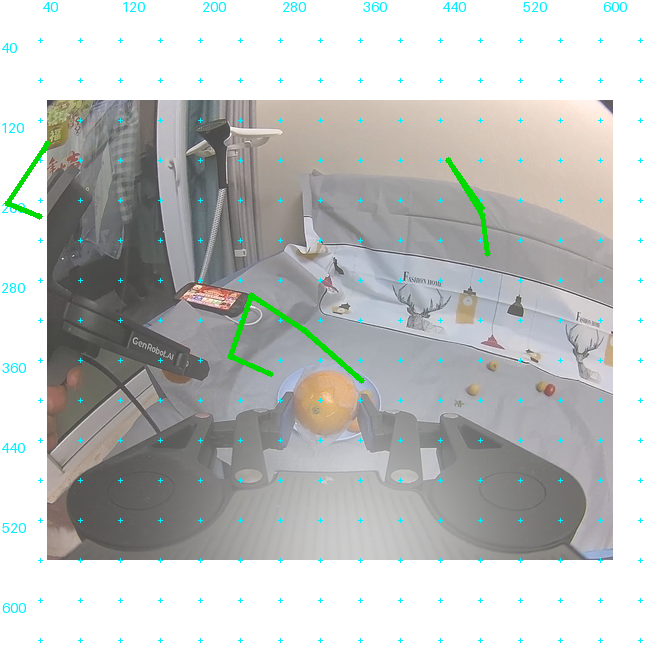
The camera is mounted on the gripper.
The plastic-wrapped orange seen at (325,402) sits 0.123 metres from the camera.
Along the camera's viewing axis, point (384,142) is 0.759 metres out.
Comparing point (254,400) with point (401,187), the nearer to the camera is point (254,400).
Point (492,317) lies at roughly 0.710 metres from the camera.
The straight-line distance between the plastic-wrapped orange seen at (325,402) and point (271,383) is 0.441 metres.
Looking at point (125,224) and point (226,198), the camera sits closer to point (226,198).
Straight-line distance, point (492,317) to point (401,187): 0.493 metres.
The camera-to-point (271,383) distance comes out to 0.543 metres.
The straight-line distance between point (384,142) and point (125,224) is 1.386 metres.
